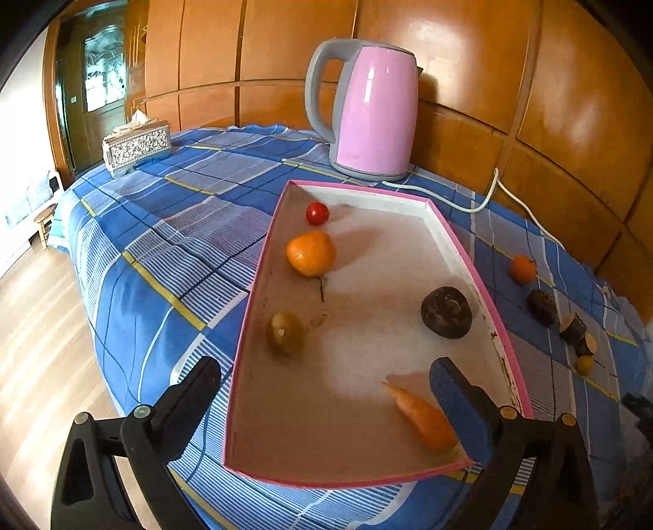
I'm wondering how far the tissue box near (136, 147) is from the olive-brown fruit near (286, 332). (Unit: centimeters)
58.2 centimeters
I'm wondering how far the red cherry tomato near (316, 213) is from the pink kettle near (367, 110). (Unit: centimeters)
21.0 centimeters
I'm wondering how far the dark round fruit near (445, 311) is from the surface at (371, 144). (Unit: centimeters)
30.0 centimeters
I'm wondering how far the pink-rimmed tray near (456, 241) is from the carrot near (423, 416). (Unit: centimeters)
19.0 centimeters
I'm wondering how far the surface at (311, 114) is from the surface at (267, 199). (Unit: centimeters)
16.6 centimeters
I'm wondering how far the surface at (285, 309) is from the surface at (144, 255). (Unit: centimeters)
17.4 centimeters
